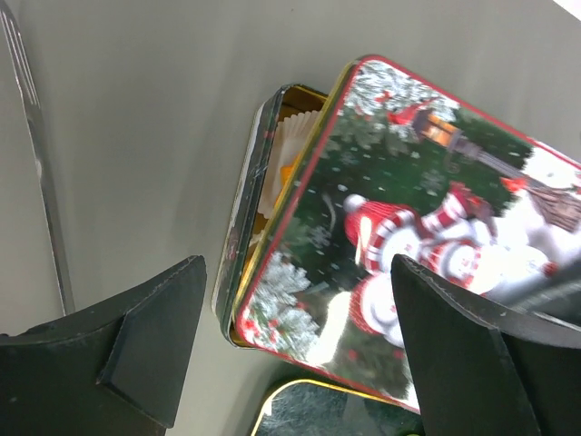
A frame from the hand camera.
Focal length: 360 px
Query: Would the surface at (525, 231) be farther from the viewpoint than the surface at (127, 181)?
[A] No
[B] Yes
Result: A
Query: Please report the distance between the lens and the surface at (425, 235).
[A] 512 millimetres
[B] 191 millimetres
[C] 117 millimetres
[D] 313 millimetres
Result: B
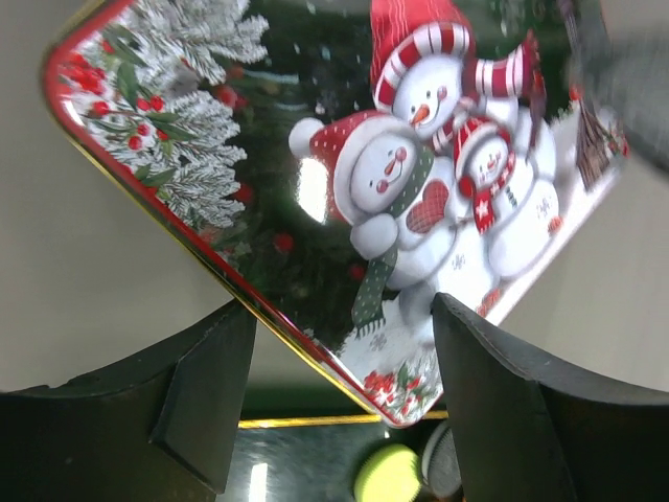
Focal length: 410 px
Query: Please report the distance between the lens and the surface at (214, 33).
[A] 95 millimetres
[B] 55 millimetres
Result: A
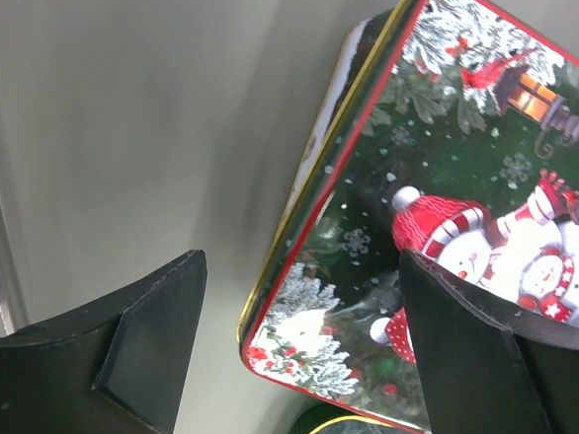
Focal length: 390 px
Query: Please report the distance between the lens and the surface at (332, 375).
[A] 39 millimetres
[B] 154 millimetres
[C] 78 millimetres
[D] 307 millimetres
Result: B
